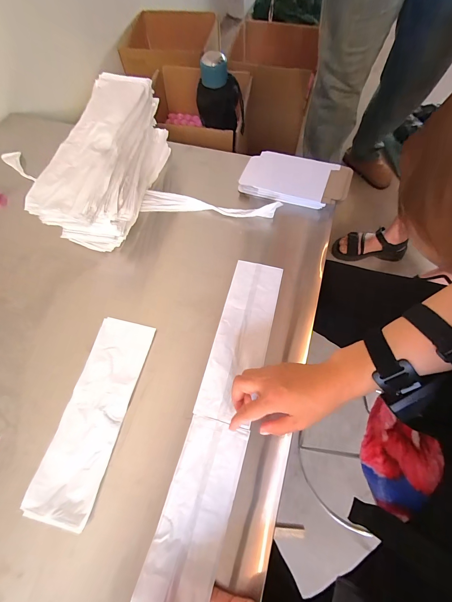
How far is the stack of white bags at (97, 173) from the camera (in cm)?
47.4
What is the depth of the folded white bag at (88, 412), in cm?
37.4
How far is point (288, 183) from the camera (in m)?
0.509
